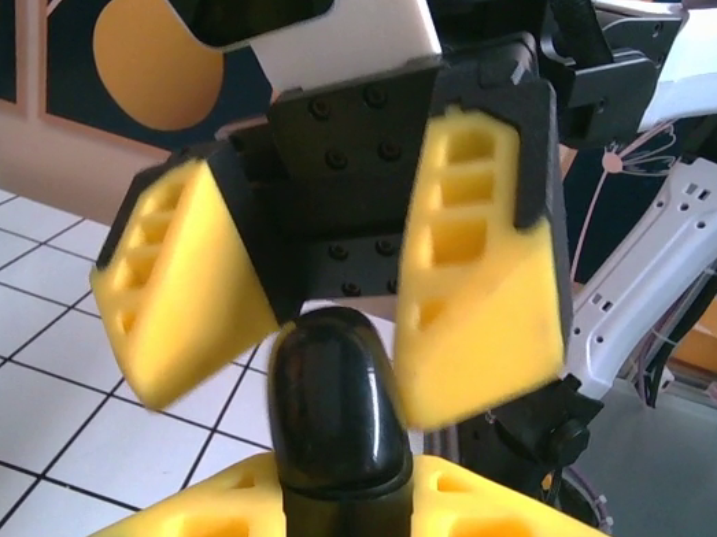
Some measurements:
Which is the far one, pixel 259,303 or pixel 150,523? The more distant is pixel 259,303.
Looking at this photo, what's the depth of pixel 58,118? Close to 74.8 cm.
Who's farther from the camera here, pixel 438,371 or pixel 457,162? The more distant is pixel 457,162.
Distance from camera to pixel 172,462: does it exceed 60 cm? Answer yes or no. No.
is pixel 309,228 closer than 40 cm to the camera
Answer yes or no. Yes.
